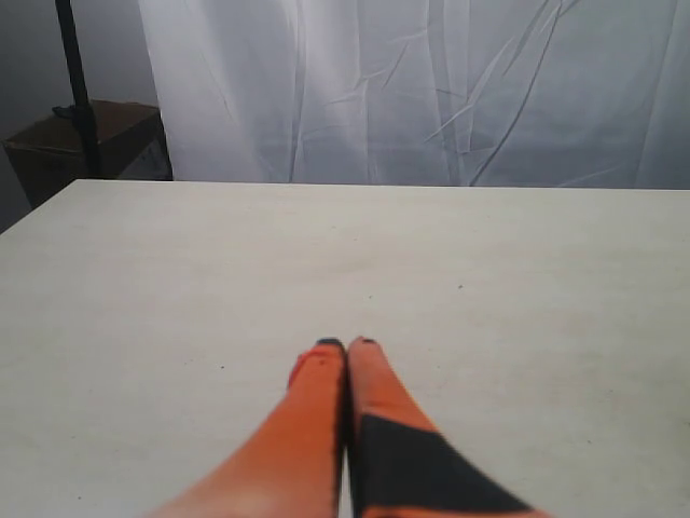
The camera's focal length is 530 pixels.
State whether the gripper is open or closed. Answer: The gripper looks closed, with its fingers together at the tips.
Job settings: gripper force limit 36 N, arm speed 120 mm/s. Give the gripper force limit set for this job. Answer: 36 N
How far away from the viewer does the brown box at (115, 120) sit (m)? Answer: 0.955
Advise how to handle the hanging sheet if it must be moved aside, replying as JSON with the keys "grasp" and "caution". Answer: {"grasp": "pinch a loose fold or edge", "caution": "pull slowly so it does not snag or tear"}
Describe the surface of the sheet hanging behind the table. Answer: The sheet is pale and smooth with visible creases and folds.
